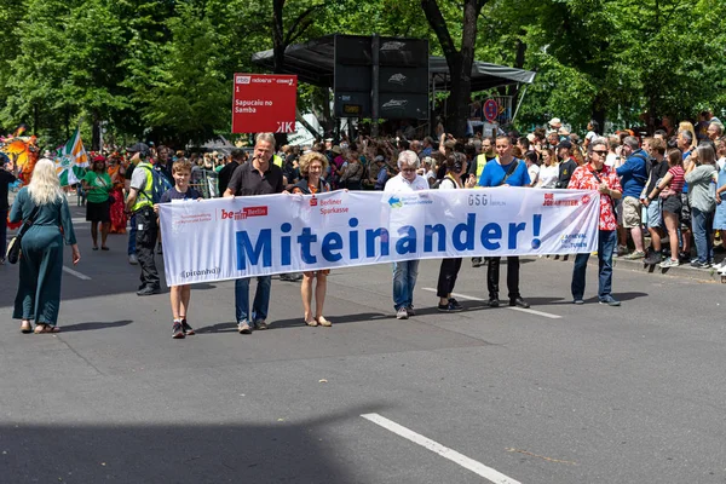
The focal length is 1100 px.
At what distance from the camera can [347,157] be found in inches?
976

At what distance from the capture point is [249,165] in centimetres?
1127

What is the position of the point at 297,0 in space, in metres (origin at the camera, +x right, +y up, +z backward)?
(-2.82, 10.33, -46.91)

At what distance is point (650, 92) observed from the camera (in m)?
23.3

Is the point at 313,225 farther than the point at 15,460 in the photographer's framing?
Yes

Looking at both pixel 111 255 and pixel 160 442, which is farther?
pixel 111 255

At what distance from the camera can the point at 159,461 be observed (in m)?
6.42

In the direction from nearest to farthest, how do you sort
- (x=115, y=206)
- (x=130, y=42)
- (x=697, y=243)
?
(x=697, y=243)
(x=115, y=206)
(x=130, y=42)

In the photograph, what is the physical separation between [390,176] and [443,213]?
11.0 m

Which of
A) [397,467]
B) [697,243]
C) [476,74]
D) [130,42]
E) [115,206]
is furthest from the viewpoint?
[130,42]

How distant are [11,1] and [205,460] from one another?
59214mm

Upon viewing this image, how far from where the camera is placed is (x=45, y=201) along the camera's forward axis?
11.0 metres

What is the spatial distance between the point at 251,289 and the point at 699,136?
9.74m

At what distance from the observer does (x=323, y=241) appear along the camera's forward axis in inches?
461

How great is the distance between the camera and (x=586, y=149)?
20.5 metres

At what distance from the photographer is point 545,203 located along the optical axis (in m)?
12.9

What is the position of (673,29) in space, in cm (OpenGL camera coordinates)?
(641, 439, -2264)

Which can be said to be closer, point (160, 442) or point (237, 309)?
point (160, 442)

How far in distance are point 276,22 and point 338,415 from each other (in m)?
27.6

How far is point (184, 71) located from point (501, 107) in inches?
567

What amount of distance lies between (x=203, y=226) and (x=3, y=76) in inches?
2188

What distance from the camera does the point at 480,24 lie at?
50.4m

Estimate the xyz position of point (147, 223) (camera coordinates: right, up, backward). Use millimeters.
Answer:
(-2870, 249, -14562)
